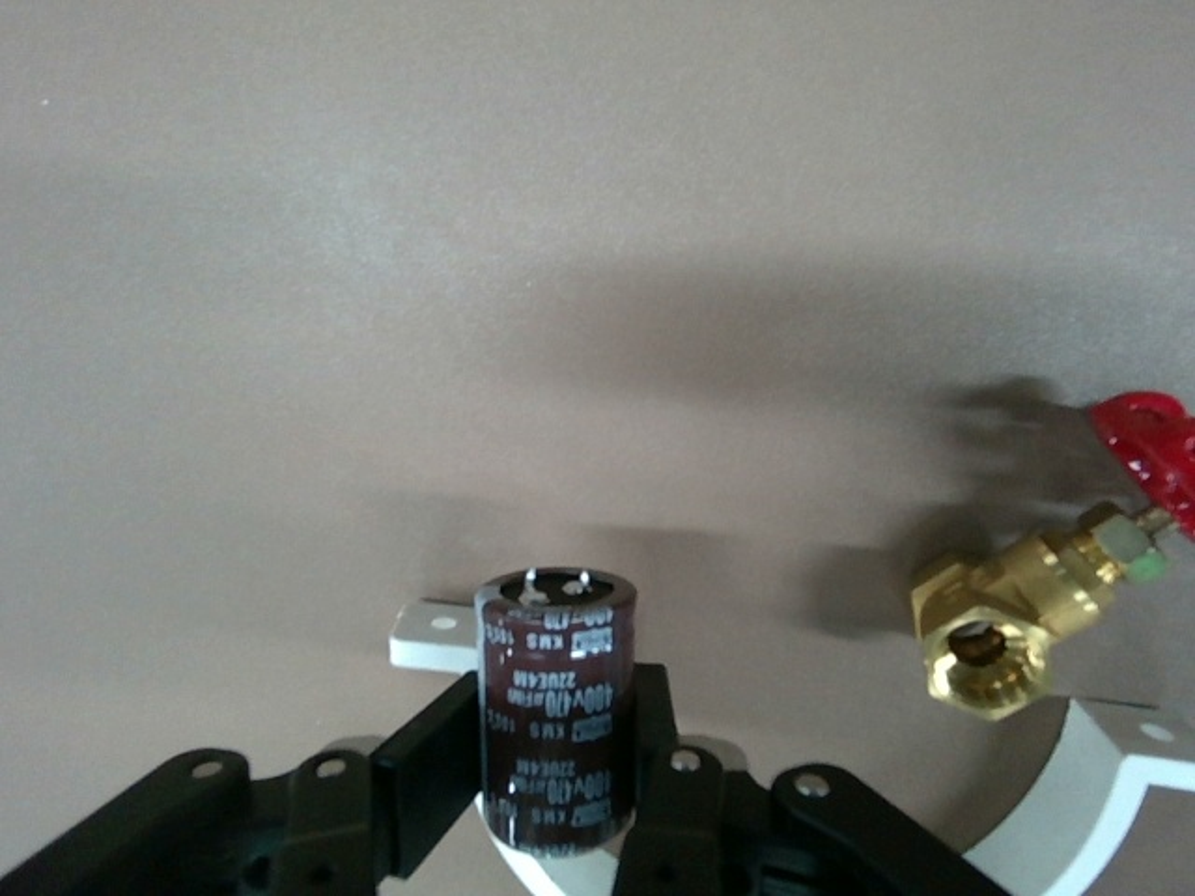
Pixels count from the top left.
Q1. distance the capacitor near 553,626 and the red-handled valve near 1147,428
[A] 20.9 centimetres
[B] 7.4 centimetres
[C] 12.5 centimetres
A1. C

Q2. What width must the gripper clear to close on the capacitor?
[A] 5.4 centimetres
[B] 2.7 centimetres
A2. B

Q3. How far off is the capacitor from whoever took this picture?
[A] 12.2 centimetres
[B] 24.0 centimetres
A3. A

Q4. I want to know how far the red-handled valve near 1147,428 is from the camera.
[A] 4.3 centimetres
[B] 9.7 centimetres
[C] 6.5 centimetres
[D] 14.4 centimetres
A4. D

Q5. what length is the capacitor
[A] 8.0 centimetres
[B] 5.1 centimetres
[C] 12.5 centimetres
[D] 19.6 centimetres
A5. B

